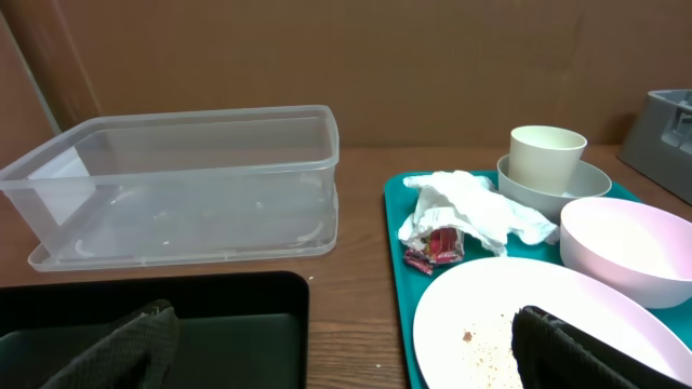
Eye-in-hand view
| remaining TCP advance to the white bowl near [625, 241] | 21.9 cm |
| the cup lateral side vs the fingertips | Right |
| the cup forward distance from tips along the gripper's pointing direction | 29.0 cm |
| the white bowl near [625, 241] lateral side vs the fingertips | Right |
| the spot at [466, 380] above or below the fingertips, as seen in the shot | Below |
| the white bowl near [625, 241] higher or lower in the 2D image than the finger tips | Higher |
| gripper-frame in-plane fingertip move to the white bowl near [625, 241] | Right 27.5 cm; down 11.9 cm |
